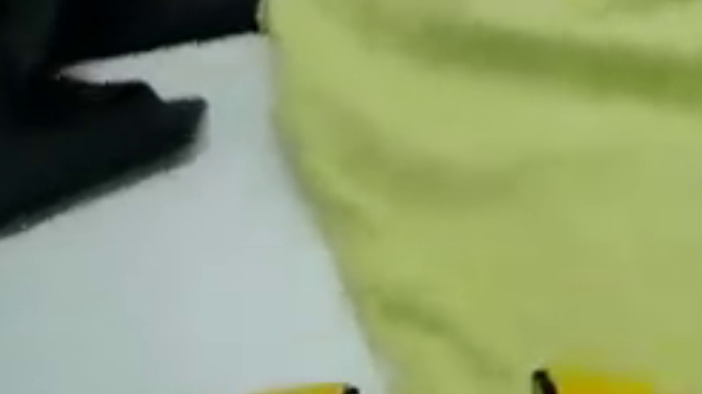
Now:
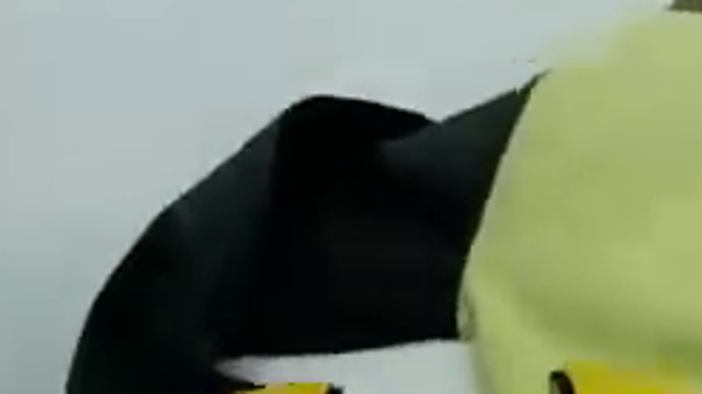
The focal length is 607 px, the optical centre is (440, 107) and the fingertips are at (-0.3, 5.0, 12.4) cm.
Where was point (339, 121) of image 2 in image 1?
out of view
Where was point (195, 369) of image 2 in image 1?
[31, 70]
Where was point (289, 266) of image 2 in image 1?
out of view
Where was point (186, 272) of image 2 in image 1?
out of view
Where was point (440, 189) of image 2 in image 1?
out of view
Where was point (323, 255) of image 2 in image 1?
out of view
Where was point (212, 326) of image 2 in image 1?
[52, 38]
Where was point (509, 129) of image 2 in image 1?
out of view
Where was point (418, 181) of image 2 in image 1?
out of view
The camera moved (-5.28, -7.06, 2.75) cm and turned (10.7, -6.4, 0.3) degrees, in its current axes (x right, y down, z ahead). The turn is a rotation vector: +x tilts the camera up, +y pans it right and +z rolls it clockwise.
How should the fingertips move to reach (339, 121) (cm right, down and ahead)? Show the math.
In image 1: out of view, so can't triangulate
Depth by eye ≈ 24.7 cm
Right of the camera = (x - centre x) · depth / focal length = (339 - 440) · 24.7 / 607 = -4.1 cm
Down from the camera = (y - centre y) · depth / focal length = (121 - 107) · 24.7 / 607 = 0.6 cm
From the fingertips = (right, down, depth) - fingertips = (-4.1, 0.6, 24.7) - (-0.3, 5.0, 12.4) = (-3.8, -4.4, 12.3) cm
Between the fingers? no
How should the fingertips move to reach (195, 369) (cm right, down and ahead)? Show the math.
In image 1: (31, 70)
Lens distortion: too large to triangulate
Depth by eye ≈ 19.6 cm
Right of the camera ≈ -9.0 cm
Down from the camera ≈ 9.7 cm
From the fingertips = (right, down, depth) - fingertips = (-9.0, 9.7, 19.6) - (-0.3, 5.0, 12.4) = (-8.7, 4.7, 7.2) cm
Between the fingers? no
